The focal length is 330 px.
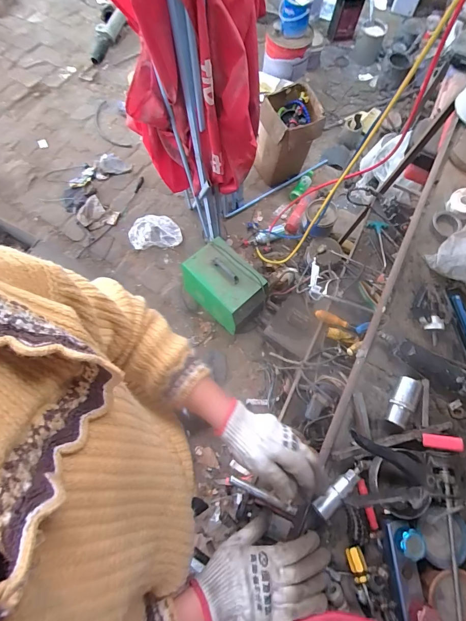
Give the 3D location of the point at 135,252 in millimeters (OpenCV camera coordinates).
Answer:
(-489, -292, 1674)

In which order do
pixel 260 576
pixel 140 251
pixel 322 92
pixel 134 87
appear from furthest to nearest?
1. pixel 322 92
2. pixel 140 251
3. pixel 134 87
4. pixel 260 576

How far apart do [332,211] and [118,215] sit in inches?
42.12

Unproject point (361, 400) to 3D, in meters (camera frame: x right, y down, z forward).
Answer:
(0.209, 0.145, 0.533)

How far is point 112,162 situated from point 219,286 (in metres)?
1.023

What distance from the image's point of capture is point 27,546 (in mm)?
180

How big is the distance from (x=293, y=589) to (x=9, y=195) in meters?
1.955

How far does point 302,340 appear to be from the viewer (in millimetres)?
1438

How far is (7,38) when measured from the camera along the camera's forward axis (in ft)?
6.146

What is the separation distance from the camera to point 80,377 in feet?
0.873

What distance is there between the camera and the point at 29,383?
0.780 ft

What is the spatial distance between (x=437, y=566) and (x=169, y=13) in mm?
1157

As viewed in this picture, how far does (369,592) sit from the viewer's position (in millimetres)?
484

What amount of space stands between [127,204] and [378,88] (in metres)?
1.773

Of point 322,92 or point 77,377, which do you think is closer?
point 77,377

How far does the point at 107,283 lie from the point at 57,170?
1626 millimetres

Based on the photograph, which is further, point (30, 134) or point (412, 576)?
point (30, 134)

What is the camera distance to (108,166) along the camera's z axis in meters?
1.780

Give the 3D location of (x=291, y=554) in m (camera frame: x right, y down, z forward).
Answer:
(0.081, 0.334, 0.462)

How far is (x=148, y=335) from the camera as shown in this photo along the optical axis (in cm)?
45.7

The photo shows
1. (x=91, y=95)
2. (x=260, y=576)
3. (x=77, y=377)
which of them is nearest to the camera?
(x=77, y=377)

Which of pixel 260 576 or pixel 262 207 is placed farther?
pixel 262 207

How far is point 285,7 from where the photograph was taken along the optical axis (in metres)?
1.669
